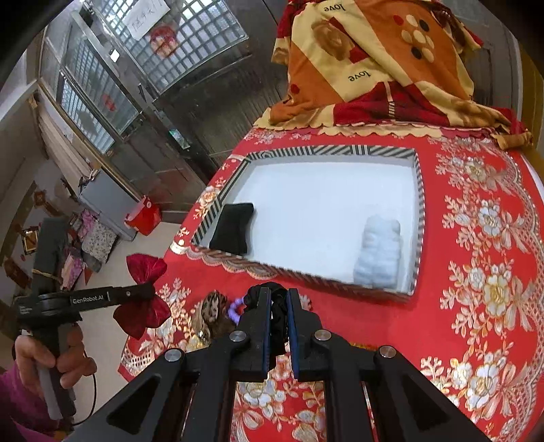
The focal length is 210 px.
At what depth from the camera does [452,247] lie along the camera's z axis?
19.1 cm

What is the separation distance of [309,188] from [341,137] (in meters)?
0.16

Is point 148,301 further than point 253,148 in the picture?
No

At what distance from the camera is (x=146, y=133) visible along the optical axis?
98.2cm

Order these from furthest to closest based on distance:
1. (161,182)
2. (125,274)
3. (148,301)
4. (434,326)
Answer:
(125,274)
(161,182)
(148,301)
(434,326)

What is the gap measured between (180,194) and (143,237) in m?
1.05

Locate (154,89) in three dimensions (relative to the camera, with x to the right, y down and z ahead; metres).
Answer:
(-0.651, -0.830, 0.777)

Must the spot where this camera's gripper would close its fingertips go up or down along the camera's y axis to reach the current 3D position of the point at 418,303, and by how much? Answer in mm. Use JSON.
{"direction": "down", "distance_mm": 31}

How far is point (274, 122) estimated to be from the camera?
52.2 cm

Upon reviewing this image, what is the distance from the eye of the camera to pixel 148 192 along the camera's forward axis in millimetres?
2060

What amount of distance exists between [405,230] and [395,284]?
92mm

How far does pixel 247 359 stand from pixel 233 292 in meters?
0.23

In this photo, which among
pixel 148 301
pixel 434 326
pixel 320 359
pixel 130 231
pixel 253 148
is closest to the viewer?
pixel 320 359

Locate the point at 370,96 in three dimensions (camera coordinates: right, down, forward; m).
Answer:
(0.230, -0.348, 0.375)

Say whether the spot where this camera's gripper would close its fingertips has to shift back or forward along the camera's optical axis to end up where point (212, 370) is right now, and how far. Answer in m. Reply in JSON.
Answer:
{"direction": "back", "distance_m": 0.075}

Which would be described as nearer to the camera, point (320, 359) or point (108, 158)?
point (320, 359)

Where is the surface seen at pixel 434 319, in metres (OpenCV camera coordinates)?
(0.171, 0.084, 0.164)

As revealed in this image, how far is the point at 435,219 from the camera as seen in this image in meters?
0.22

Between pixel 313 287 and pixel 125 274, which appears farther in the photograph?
pixel 125 274

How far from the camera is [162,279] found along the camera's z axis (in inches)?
14.49

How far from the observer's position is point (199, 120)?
938 mm

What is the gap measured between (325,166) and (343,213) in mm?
116

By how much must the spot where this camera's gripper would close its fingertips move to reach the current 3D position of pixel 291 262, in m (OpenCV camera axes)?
(0.022, -0.008, 0.145)

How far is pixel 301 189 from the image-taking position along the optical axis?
34.1 cm

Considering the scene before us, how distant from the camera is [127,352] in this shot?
304 mm

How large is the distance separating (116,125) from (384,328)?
1842 mm

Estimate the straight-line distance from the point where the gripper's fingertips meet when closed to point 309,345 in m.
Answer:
0.06
